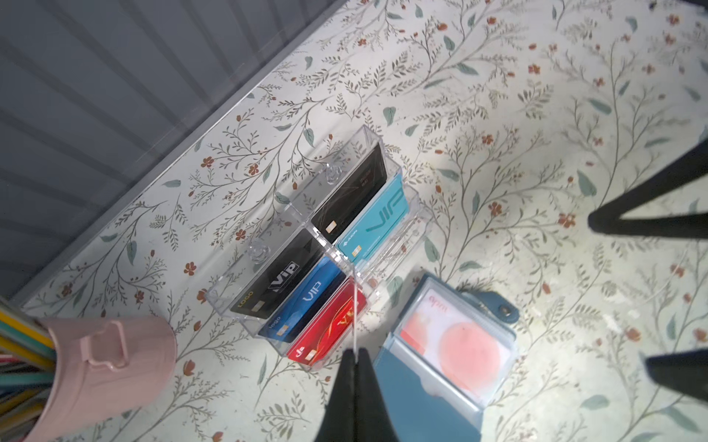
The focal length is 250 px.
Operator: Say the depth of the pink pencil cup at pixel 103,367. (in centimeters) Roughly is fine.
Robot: 21 cm
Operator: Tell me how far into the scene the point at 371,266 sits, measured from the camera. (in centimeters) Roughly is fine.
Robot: 29 cm
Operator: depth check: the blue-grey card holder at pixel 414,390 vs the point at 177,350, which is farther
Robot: the point at 177,350
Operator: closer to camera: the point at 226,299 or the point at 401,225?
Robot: the point at 226,299
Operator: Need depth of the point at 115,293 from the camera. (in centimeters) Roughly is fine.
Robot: 32 cm
